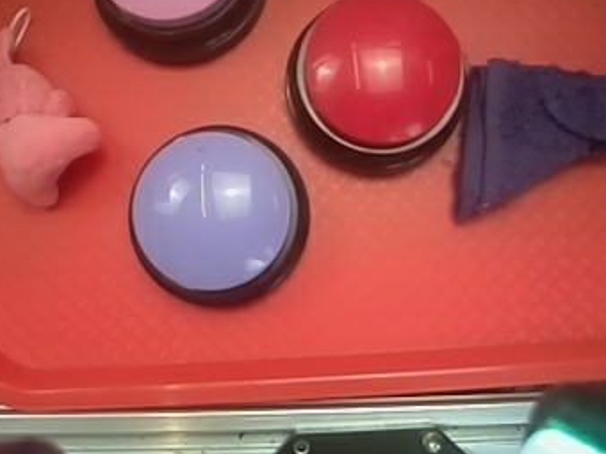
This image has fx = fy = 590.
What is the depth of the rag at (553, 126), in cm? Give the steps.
Real size ~ 5.2 cm
Endpoints: (527, 64), (570, 166)
Size in the image = sqrt((570 - 527)**2 + (166 - 64)**2) = 111 px
Distance = focal length * real size / size in the image = 590 * 5.2 / 111 = 27.6 cm
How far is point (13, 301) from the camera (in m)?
0.28
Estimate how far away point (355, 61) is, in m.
0.25
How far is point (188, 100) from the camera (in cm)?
28.5
